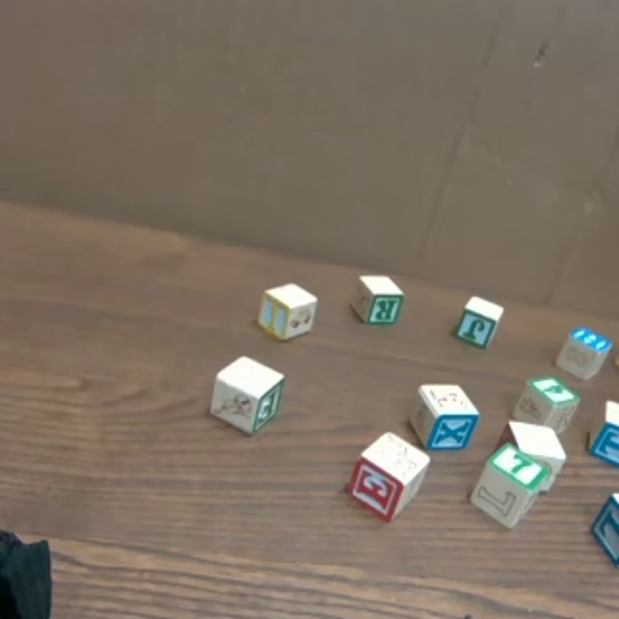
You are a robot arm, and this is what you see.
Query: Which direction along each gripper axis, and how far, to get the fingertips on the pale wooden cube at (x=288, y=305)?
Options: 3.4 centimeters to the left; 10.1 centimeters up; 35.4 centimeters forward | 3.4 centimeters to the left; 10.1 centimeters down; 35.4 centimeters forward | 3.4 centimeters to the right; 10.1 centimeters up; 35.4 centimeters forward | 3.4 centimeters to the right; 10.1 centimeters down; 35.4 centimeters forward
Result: 3.4 centimeters to the left; 10.1 centimeters down; 35.4 centimeters forward
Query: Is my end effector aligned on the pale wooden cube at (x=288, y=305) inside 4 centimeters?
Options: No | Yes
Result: No
